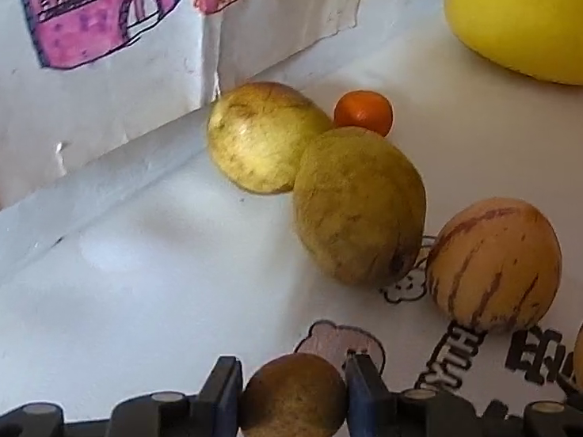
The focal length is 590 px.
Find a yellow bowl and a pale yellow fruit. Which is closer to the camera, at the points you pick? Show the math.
Yellow bowl: pixel (539, 24), depth ~ 36.8 cm
Pale yellow fruit: pixel (495, 264), depth ~ 19.6 cm
Comparison: 19.6 < 36.8
Closer: pale yellow fruit
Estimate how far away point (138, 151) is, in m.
0.259
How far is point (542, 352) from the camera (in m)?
0.214
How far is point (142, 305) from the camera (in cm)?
21.8
